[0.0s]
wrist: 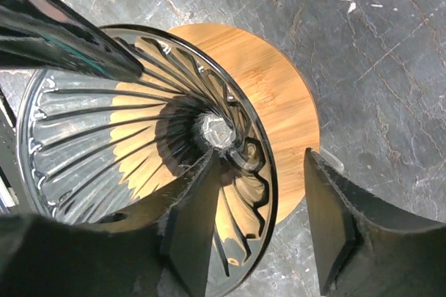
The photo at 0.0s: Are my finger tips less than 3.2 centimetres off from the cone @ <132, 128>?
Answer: No.
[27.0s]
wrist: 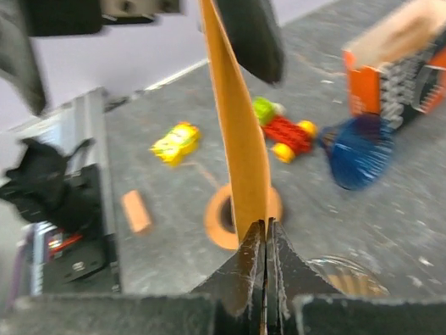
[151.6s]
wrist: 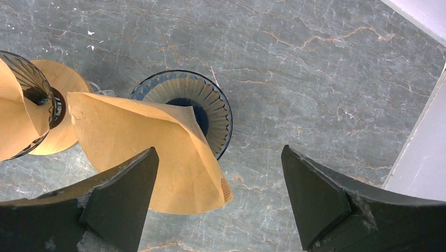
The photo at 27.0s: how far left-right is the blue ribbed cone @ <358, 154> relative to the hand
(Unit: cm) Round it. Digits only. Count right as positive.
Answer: 11
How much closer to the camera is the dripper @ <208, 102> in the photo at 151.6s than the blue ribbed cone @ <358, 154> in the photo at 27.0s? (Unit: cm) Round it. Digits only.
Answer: 24
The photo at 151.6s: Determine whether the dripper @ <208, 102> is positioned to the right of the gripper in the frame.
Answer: No.
